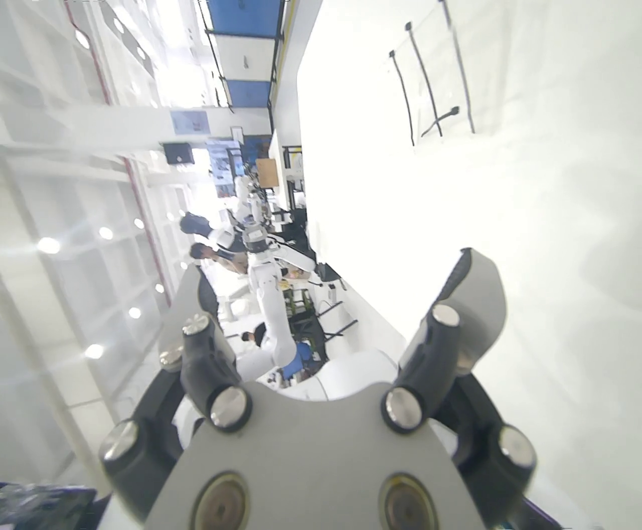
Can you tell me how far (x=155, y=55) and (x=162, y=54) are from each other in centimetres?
15.2

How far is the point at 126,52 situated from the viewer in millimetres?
3770

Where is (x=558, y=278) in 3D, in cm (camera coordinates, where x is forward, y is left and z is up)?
(14.1, -14.0, -1.9)

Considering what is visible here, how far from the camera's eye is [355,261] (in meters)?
0.53

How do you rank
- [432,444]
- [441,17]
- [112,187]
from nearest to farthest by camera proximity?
[432,444] → [441,17] → [112,187]

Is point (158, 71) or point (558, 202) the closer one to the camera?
point (558, 202)

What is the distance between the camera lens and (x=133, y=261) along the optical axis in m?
4.03

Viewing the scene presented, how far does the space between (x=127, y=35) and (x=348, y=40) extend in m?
5.83

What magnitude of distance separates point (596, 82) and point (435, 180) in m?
0.13

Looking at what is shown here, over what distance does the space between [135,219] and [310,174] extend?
5.01 metres

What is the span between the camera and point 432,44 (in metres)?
0.21

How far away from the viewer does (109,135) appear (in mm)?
3247

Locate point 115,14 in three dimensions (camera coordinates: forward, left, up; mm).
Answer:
(3490, 3515, 3707)

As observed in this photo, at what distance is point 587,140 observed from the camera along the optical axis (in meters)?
0.12

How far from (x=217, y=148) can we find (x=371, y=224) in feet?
15.37

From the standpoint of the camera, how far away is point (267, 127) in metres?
4.30

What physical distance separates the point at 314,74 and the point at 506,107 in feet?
1.68

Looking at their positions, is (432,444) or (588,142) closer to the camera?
(432,444)

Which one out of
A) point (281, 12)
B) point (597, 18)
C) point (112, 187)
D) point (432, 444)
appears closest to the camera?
point (432, 444)

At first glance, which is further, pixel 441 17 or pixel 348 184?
pixel 348 184

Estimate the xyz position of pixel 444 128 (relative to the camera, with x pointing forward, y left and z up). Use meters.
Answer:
(0.218, -0.105, 0.117)

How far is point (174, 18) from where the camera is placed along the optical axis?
3.56m

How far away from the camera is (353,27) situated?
0.34m
